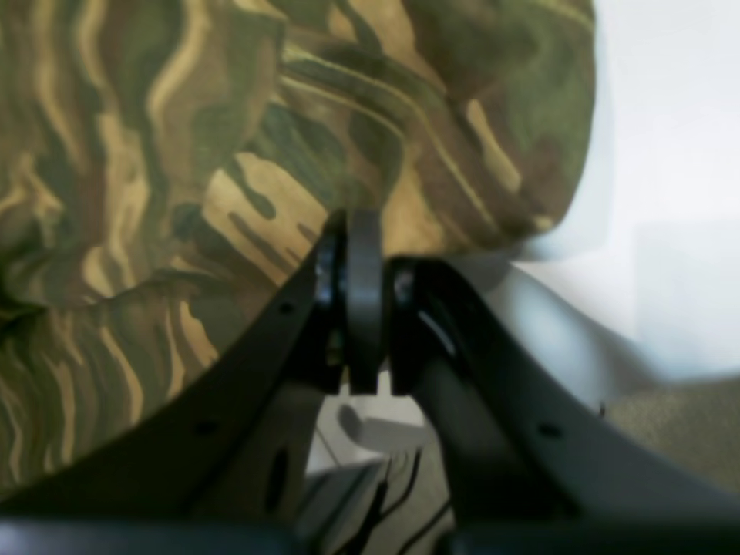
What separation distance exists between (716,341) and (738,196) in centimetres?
3.6

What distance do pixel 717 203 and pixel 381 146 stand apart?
8.1 cm

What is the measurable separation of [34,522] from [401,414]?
0.387 feet

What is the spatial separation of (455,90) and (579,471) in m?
0.088

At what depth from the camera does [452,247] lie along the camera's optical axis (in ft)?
0.370

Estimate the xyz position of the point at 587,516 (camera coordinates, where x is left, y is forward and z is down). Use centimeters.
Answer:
(-2.3, 4.4, 2.5)

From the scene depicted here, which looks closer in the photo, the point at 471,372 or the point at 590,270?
the point at 471,372

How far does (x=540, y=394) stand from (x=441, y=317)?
0.025 metres

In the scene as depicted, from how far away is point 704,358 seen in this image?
0.345 ft

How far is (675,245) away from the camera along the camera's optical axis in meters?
0.101

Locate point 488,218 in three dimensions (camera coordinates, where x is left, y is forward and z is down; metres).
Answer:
(-0.030, 0.108, -0.015)

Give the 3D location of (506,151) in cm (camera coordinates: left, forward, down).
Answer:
(-3.3, 10.2, -3.0)

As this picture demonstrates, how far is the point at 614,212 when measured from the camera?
0.104 m

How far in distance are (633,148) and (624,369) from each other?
2.29 inches

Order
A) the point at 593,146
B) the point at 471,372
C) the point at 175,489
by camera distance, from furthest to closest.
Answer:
the point at 593,146, the point at 471,372, the point at 175,489

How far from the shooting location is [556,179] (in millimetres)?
101

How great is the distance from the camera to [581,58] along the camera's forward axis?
0.312ft

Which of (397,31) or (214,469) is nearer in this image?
(214,469)

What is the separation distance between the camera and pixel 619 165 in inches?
3.97

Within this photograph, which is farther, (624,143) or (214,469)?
(624,143)

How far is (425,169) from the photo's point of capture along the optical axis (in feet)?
0.364

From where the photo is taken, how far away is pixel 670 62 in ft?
0.301

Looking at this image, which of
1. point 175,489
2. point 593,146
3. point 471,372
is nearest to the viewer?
point 175,489
